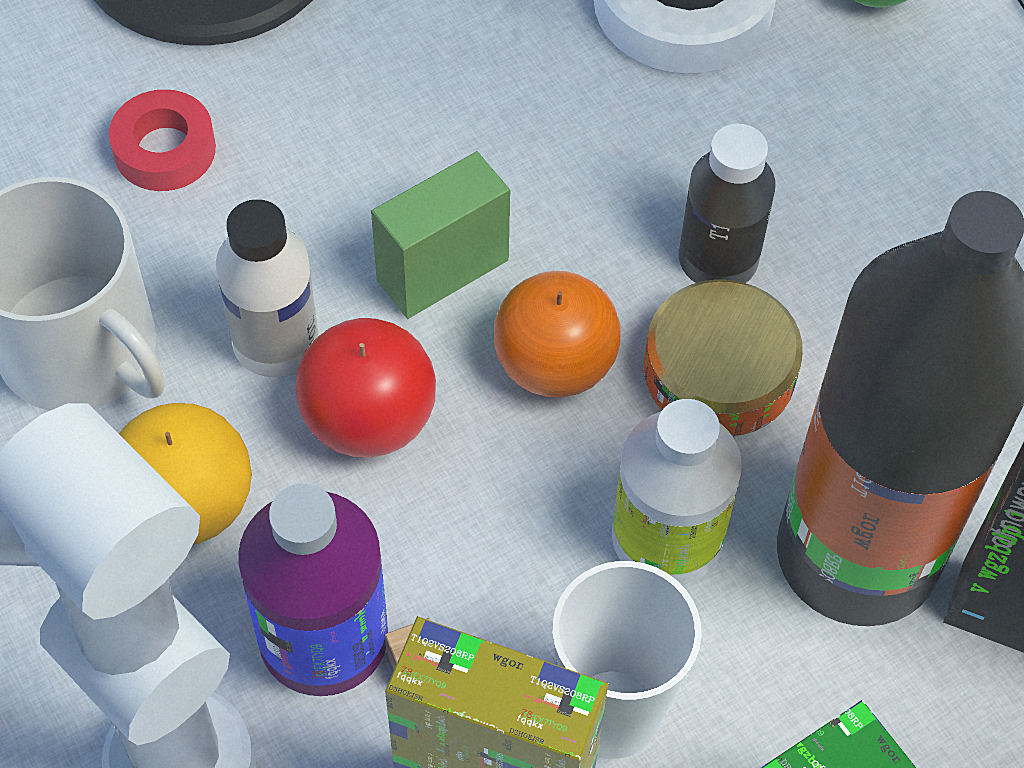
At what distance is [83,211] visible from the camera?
3.566 ft

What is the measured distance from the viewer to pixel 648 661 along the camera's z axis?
100.9 cm

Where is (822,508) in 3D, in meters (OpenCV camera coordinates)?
(0.150, 0.060, 0.974)

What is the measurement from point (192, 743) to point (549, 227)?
39.5 cm

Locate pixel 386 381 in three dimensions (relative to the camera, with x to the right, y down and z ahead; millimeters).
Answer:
(-65, -1, 1045)

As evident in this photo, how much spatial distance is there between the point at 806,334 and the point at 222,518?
346 mm

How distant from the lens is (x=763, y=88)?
1.225 metres

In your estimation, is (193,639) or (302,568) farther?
(302,568)

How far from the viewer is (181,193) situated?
1181mm

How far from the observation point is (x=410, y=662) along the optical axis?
0.852m

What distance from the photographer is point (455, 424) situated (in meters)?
1.108

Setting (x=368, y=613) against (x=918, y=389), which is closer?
(x=918, y=389)

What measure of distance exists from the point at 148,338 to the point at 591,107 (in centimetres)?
30.5

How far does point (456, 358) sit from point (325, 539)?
0.232m

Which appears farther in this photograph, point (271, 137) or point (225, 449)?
point (271, 137)

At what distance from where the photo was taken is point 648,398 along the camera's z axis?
111.7 cm

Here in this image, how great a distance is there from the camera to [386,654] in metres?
1.040
